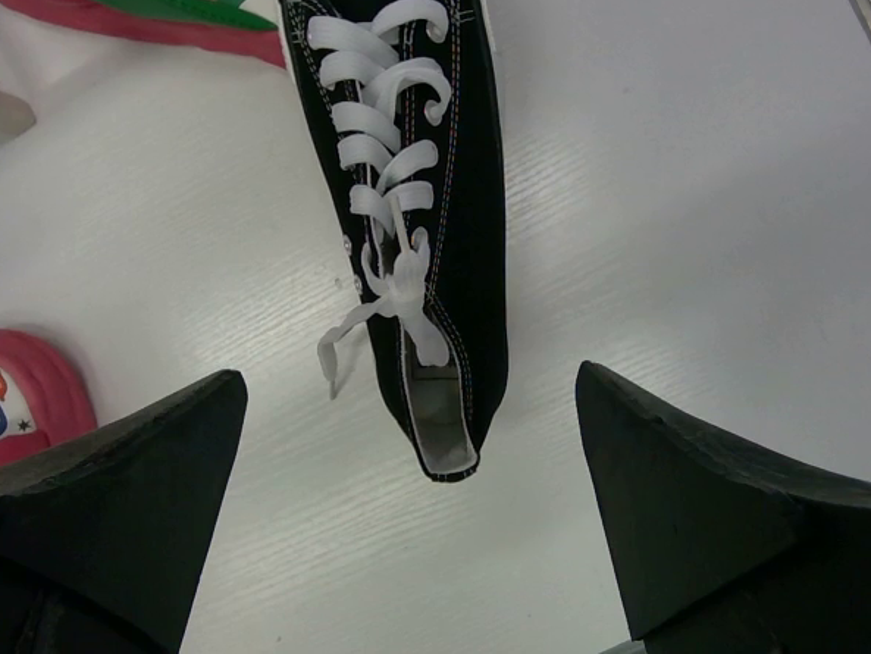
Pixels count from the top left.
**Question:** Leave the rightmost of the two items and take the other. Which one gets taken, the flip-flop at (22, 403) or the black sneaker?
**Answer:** the flip-flop

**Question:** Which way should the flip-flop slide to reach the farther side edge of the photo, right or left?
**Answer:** right

